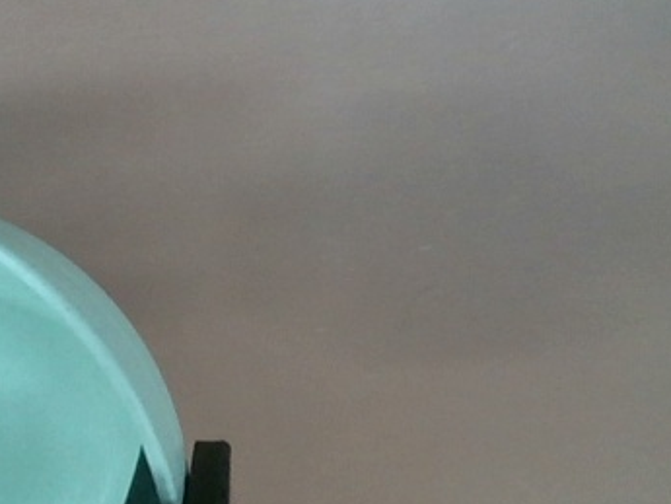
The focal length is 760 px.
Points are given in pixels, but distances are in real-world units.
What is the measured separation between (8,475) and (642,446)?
14.08 inches

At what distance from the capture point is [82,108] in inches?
13.48

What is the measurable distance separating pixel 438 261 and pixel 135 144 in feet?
0.53

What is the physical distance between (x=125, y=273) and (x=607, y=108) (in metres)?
0.25

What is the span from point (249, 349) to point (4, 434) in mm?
210

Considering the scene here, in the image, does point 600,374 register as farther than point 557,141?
Yes

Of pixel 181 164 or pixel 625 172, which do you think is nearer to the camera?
pixel 181 164

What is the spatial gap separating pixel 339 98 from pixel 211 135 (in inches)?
2.51

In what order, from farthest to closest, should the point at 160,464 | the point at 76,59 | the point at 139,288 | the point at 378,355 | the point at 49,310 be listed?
the point at 378,355
the point at 139,288
the point at 76,59
the point at 49,310
the point at 160,464

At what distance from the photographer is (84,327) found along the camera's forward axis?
0.14 m

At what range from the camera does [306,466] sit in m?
0.42

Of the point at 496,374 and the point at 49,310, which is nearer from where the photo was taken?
the point at 49,310

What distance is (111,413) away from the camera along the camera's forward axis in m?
0.18

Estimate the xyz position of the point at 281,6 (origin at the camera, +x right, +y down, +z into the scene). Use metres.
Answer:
(-0.025, -0.113, 0.341)

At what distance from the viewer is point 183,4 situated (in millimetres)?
334

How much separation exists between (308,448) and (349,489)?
0.03m

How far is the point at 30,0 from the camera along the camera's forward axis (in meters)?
0.32

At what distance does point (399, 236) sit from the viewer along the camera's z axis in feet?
1.26

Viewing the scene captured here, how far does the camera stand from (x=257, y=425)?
40.5 cm

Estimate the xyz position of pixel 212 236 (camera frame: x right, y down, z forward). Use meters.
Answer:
(-0.061, -0.008, 0.371)

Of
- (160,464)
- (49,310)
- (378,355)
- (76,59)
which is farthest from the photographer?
(378,355)

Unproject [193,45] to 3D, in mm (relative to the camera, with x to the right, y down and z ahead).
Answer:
(-66, -96, 340)

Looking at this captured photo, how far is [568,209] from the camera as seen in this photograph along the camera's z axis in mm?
393
